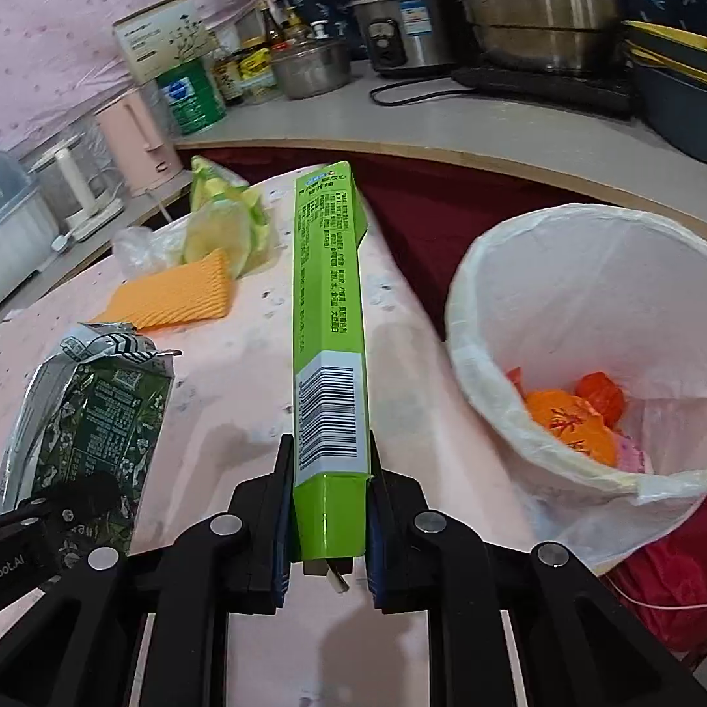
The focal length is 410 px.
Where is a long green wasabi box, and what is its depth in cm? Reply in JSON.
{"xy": [329, 314], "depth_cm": 10.9}
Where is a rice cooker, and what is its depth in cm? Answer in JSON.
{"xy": [403, 21], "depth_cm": 56.1}
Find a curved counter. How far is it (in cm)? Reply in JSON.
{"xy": [456, 132], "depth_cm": 41.1}
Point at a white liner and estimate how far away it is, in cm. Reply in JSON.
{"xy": [462, 301], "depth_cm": 24.5}
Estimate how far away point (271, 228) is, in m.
0.418
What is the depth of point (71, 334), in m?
0.160
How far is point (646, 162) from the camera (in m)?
0.282
